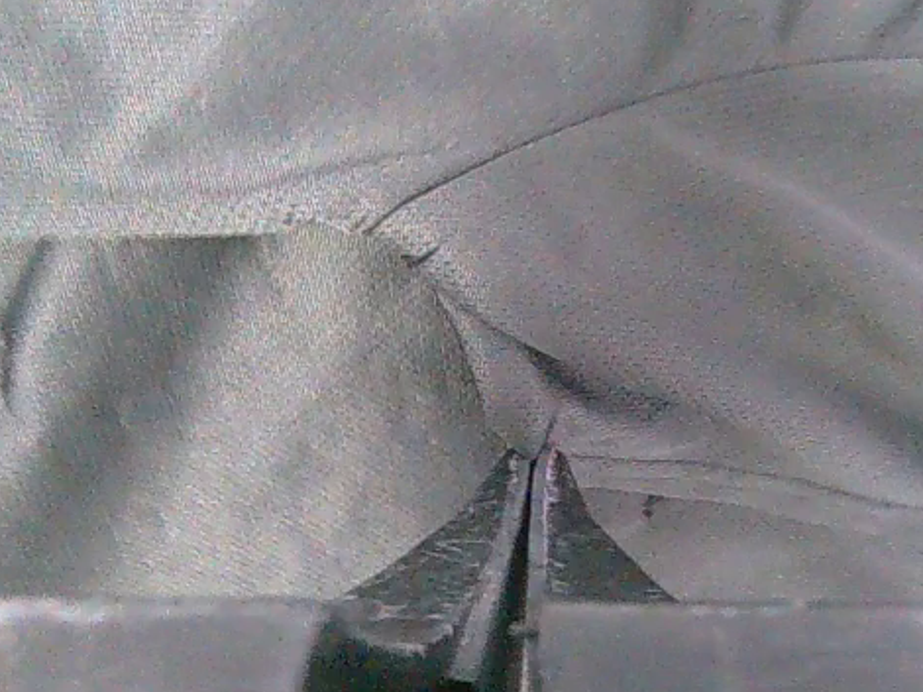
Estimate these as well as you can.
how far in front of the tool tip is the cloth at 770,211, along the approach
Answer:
Around 3.3cm forward.
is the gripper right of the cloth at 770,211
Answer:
no
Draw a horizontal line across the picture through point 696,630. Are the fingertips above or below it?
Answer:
The fingertips appear above point 696,630 in the picture.
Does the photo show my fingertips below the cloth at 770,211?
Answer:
Yes.
